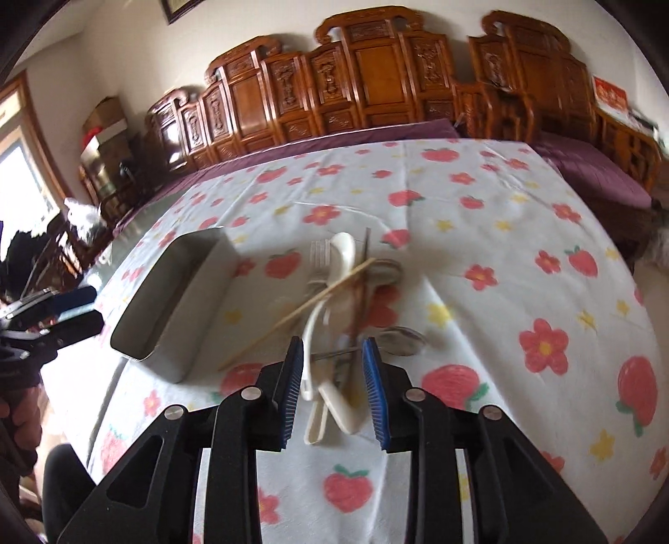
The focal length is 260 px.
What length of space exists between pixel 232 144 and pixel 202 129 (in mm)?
269

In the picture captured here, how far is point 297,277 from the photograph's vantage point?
0.966 ft

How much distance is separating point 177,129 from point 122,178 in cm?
54.4

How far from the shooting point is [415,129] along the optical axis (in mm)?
875

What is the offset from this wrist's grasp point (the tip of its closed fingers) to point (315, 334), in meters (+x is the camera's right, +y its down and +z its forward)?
(-0.016, 0.009, 0.096)

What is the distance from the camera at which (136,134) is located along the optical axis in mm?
1351

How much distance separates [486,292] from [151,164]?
2220 mm

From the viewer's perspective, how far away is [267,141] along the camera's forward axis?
1212 millimetres

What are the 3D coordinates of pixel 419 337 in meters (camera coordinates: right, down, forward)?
(0.073, 0.047, 0.206)

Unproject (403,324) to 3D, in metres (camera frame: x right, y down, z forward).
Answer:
(0.062, 0.037, 0.219)

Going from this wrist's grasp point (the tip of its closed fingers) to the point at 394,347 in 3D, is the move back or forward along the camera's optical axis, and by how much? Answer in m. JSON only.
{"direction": "forward", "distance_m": 0.077}

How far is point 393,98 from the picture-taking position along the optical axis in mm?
930

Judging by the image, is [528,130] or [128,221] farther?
[128,221]

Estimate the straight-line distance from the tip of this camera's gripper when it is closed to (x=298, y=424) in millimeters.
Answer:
95

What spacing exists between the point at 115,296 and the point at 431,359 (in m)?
0.594

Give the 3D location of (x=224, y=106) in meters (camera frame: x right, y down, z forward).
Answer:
(-0.624, -1.015, 1.133)

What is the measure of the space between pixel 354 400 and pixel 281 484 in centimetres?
9.0

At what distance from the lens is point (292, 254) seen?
0.328 m

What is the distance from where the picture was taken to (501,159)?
1.273 ft

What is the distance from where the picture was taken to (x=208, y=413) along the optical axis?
69 mm

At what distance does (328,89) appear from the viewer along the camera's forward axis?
0.978 metres

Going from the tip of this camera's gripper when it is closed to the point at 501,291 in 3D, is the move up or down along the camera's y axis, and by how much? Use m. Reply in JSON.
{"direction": "up", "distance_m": 0.028}

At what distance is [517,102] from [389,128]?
59.3 centimetres

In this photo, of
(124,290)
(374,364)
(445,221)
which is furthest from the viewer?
(124,290)

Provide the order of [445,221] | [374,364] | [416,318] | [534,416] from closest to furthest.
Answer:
[374,364] < [534,416] < [416,318] < [445,221]

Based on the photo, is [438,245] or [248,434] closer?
[248,434]

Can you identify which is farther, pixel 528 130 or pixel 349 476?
pixel 528 130
